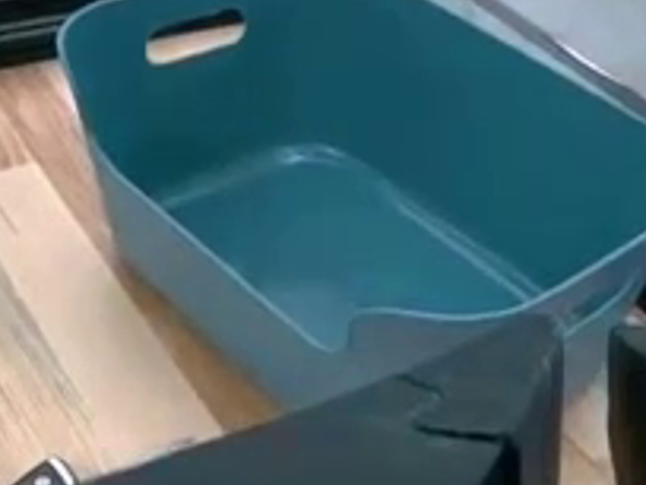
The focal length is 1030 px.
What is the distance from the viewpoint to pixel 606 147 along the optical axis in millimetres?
477

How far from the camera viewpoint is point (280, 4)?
0.57 m

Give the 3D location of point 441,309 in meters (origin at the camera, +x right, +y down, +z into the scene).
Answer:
(0.063, 0.034, 0.530)

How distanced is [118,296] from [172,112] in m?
0.10

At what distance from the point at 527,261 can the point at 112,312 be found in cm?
20.8

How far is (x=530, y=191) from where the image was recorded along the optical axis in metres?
0.52

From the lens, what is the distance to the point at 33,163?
24.06 inches

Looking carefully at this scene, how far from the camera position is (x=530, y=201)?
1.722 feet

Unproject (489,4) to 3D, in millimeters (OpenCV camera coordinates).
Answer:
(464, -659, 2793)

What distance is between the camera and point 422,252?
0.56 meters

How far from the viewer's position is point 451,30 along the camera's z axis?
530 millimetres

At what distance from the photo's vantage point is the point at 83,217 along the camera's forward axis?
0.58m

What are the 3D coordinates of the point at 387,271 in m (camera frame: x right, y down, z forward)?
(0.036, 0.015, 0.551)

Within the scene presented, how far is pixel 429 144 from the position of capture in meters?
0.57

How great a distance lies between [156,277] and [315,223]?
0.10 m

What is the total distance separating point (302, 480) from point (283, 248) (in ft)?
1.67
